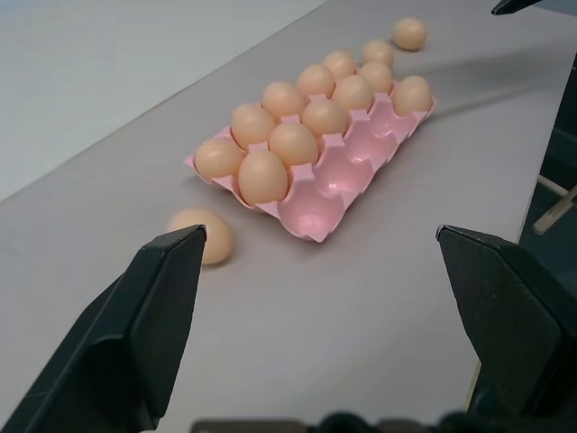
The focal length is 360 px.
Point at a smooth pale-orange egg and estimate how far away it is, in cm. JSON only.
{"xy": [253, 125], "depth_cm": 30.0}
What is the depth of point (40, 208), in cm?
28.9
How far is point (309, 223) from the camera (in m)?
0.27
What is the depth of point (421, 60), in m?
0.46
